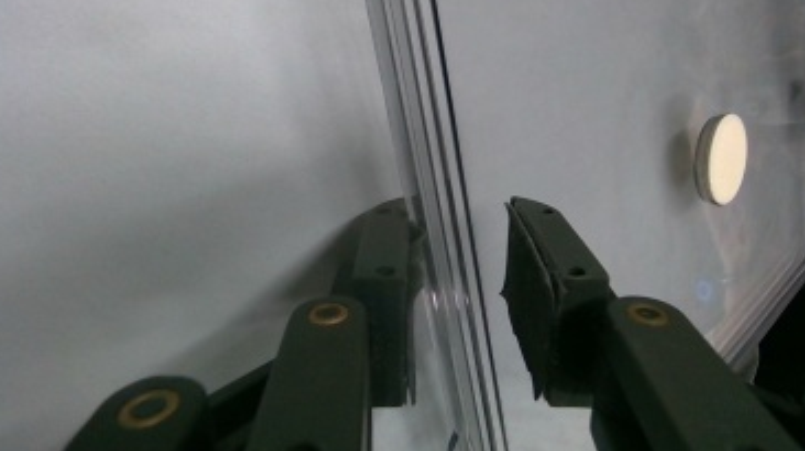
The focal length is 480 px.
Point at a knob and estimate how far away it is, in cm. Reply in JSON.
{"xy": [722, 157], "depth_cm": 19.6}
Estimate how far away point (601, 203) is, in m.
0.158
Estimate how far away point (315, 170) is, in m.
0.082
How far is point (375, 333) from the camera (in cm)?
7.6
